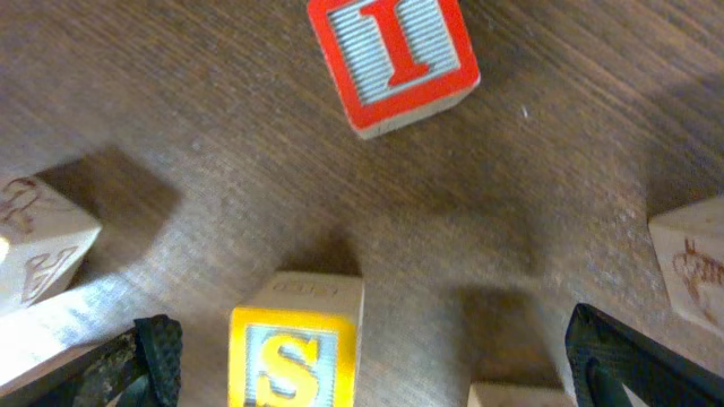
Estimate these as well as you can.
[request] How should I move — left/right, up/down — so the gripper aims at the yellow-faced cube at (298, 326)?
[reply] 14mm left and 8mm up
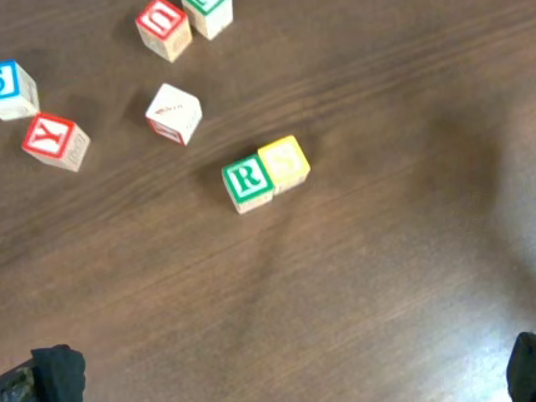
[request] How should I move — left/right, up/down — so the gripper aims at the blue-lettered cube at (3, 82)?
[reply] 209mm left and 34mm up
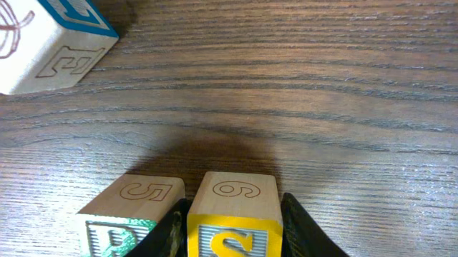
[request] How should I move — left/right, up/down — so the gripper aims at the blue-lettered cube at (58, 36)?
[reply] 47mm left and 67mm up
